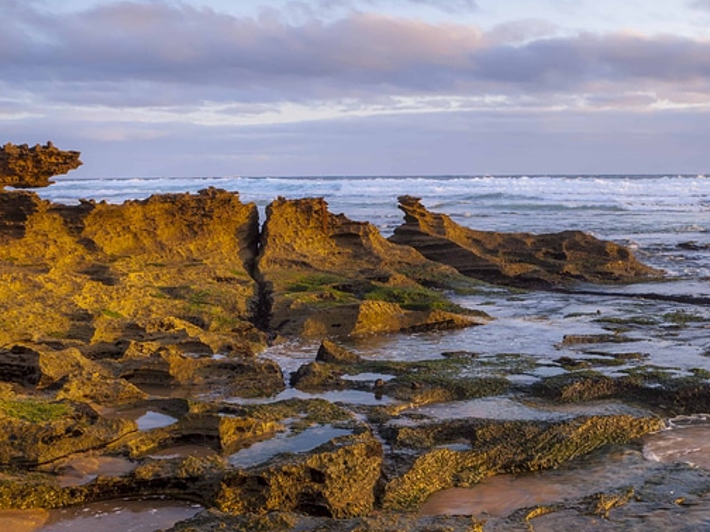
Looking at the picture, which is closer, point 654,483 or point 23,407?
point 654,483

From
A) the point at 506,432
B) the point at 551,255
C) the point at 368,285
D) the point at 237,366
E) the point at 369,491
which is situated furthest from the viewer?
the point at 551,255

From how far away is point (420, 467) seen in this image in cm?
526

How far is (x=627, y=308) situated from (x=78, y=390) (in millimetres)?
8143

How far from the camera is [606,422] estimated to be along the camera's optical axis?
20.0ft

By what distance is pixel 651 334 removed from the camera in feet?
32.4

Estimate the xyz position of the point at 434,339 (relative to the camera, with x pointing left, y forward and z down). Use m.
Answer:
(-0.99, 9.93, 0.91)

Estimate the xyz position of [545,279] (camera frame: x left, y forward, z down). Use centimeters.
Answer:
(-366, 1514, 26)

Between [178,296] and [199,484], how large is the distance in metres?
6.36

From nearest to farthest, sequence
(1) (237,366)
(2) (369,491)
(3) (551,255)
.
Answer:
(2) (369,491) → (1) (237,366) → (3) (551,255)

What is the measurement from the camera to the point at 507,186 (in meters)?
71.6

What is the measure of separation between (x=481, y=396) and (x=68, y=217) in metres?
7.70

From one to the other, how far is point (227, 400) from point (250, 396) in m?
0.21

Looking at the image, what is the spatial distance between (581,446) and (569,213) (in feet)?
117

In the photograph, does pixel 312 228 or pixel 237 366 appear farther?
pixel 312 228

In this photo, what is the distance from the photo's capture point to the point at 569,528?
4.41 m

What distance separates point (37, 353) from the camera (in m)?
7.19

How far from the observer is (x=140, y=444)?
19.0 feet

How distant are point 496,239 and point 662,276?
3.70 metres

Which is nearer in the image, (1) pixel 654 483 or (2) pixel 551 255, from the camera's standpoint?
(1) pixel 654 483

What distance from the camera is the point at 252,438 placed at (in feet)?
19.7

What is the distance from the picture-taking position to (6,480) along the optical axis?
5.00 metres

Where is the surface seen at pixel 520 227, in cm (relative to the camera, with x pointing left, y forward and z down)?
(-651, 3117, -152)
